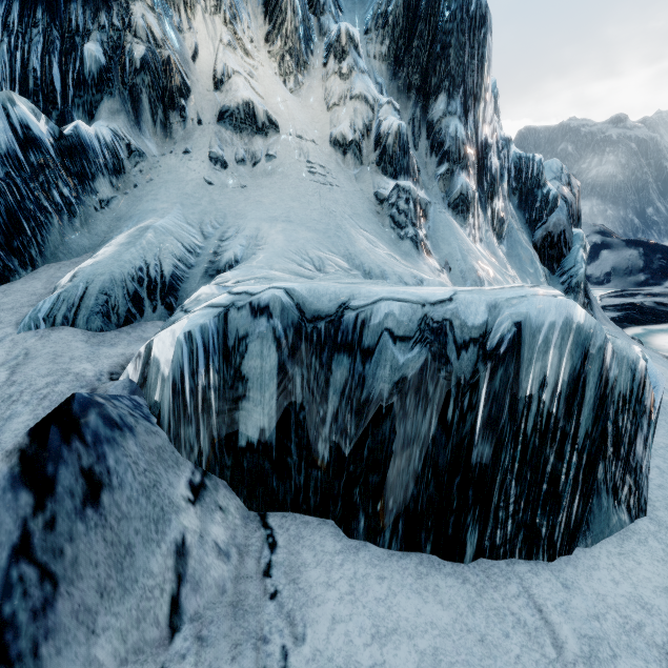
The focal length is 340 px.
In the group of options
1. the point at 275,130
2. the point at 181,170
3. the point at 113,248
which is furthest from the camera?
the point at 275,130

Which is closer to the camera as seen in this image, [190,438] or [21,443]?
[21,443]

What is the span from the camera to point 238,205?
395cm

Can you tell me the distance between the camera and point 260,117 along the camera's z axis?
478cm

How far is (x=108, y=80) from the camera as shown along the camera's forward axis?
3.93 m

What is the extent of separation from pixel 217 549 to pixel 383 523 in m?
0.79

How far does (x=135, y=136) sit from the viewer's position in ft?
13.1

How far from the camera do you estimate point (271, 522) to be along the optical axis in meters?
1.68

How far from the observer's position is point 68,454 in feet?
4.03

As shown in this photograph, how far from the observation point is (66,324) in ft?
7.37

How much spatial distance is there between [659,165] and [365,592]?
94.9 m

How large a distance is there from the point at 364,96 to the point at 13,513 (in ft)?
21.4

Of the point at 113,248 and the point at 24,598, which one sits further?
the point at 113,248

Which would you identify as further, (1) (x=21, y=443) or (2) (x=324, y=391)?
(2) (x=324, y=391)

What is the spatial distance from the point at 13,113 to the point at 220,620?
3.86 m

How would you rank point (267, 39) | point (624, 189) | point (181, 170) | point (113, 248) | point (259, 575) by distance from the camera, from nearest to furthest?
point (259, 575) < point (113, 248) < point (181, 170) < point (267, 39) < point (624, 189)

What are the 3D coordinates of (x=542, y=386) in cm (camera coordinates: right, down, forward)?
(104, 26, 168)

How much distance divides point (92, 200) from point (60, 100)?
167 cm

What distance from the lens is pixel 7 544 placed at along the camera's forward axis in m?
1.08

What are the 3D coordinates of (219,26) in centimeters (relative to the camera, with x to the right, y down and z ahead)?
(-171, -458, 503)

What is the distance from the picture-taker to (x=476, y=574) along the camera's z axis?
173cm

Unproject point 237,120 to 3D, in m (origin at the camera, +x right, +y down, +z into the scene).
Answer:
(-1.32, -2.91, 4.60)

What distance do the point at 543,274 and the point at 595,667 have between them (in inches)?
294
